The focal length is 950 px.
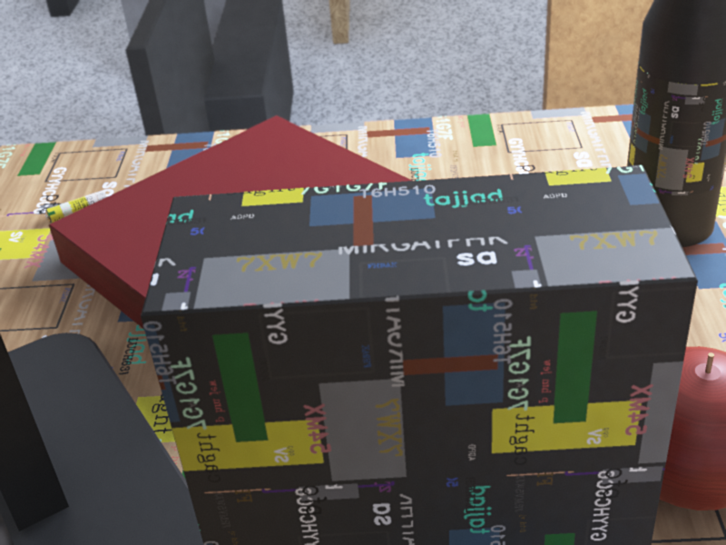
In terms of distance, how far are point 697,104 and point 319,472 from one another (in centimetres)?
36.2

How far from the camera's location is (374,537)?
323 millimetres

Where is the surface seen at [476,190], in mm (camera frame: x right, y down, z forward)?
(36, -26, 301)

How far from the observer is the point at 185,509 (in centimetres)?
45.9

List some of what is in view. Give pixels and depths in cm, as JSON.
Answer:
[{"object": "battery", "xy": [73, 206], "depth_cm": 69.0}]

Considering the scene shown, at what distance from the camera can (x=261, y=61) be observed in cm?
213.6

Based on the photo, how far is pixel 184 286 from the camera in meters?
0.272

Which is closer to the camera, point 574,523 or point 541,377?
point 541,377

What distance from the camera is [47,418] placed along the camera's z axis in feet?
1.691

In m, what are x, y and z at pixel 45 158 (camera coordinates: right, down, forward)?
(-0.256, -0.092, 0.769)

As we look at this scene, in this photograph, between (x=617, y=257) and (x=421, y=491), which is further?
(x=421, y=491)

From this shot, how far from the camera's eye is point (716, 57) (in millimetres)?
534

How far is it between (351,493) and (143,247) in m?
0.331

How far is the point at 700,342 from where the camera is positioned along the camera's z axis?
54.1 centimetres

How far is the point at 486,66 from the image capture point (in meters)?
2.671

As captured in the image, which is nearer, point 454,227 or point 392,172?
point 454,227

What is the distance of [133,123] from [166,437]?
84.82 inches

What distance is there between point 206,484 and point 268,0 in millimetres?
2264
